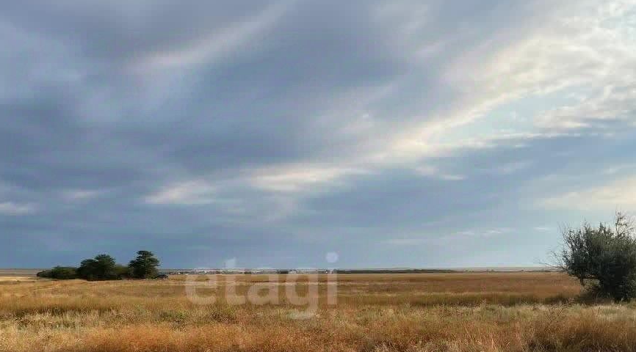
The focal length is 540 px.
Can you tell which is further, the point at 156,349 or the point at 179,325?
the point at 179,325

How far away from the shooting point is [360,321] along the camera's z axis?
724 inches

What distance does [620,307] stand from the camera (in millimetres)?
26027

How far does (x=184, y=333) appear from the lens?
13208 mm

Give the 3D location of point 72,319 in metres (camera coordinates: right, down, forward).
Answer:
(-9.83, 5.76, 20.74)

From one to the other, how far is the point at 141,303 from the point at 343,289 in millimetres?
31436

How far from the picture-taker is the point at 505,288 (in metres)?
53.1

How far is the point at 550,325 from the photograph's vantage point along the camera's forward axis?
43.8 ft

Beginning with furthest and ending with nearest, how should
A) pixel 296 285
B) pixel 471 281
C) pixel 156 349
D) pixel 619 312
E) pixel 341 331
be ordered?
1. pixel 471 281
2. pixel 296 285
3. pixel 619 312
4. pixel 341 331
5. pixel 156 349

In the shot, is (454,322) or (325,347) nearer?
(325,347)

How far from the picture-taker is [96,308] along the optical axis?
26142 millimetres

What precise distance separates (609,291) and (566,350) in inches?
927

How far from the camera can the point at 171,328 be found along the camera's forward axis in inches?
611

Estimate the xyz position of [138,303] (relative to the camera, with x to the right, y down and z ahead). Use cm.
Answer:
(-950, 680, 2778)

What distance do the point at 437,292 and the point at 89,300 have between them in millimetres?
29001

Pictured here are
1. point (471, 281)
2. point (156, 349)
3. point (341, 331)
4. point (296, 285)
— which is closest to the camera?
point (156, 349)

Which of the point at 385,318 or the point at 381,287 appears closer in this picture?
the point at 385,318

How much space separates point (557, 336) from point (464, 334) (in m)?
1.93

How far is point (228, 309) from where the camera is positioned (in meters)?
24.0

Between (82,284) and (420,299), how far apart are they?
5456cm

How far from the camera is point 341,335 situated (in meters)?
13.2

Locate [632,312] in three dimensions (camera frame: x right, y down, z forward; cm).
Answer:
(1213, 537, 2234)

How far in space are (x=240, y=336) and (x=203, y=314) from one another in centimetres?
982
